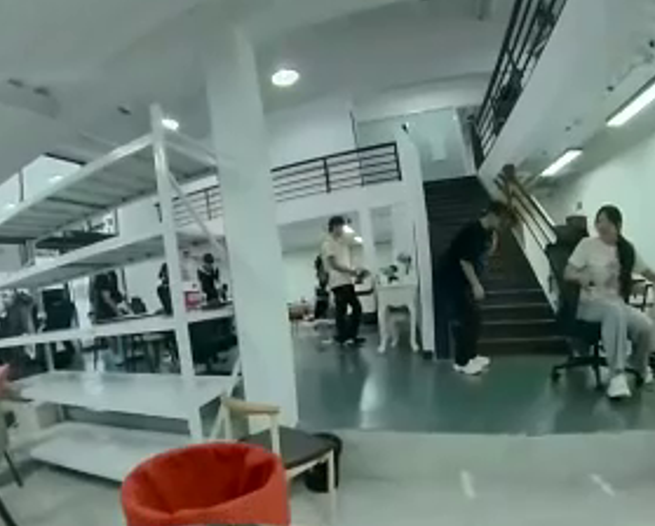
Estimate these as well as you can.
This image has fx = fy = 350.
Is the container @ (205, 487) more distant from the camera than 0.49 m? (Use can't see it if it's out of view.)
No.

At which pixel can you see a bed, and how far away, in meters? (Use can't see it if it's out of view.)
can't see it

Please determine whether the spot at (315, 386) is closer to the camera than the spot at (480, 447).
No.

